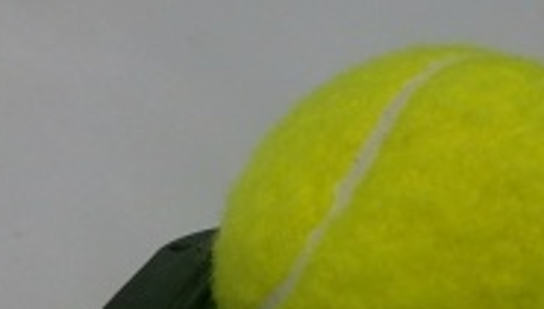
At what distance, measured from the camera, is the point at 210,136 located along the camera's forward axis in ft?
0.776

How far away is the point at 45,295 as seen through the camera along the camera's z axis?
0.671ft

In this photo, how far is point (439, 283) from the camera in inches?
2.45

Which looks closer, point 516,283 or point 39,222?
point 516,283

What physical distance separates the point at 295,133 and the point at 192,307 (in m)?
0.024

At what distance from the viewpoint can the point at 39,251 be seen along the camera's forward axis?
21.3 centimetres

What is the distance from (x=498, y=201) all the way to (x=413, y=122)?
0.041 ft

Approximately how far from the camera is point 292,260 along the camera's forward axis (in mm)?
69

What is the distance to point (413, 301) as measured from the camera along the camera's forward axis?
0.063 meters

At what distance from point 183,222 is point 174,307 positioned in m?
0.143

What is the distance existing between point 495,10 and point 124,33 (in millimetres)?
151

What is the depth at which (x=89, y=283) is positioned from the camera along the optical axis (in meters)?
0.206

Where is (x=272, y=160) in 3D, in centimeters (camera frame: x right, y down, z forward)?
(0.0, 0.1, 7.7)

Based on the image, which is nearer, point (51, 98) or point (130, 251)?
point (130, 251)

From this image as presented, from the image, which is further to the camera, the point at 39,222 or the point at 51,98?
the point at 51,98

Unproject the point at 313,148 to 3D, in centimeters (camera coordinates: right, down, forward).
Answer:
(0.5, -0.1, 7.3)

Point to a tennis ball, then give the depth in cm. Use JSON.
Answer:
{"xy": [463, 292], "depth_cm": 6.2}

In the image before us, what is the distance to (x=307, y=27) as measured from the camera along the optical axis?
0.265 m
